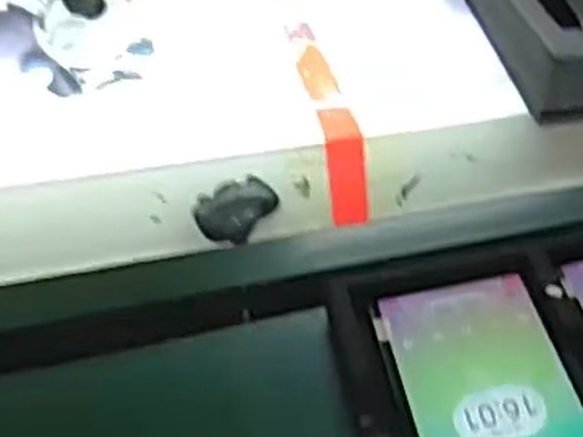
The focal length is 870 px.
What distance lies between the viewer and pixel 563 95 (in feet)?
1.079

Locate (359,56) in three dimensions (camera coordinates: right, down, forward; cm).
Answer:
(3.1, -7.3, 39.4)

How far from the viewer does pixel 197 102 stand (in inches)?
15.09

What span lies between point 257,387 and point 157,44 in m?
0.516

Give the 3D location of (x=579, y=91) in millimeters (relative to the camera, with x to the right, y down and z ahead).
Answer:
(113, -50, 329)

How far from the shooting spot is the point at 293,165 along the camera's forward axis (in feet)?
1.154

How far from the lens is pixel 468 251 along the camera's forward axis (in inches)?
36.33

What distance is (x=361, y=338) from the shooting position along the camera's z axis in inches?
32.91

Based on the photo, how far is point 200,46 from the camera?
402 mm

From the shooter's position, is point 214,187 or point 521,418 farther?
point 521,418

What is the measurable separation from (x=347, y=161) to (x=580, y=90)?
98mm

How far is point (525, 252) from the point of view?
2.906ft

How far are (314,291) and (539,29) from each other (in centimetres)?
57.7

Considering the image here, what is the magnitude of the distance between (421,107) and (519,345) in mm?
506

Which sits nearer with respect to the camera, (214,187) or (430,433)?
(214,187)

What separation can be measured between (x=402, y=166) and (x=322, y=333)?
1.735ft

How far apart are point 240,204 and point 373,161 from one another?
0.055m

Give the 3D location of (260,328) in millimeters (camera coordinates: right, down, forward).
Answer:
(-24, 103, 871)

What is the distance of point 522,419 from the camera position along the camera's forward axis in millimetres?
750

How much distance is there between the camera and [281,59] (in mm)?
392
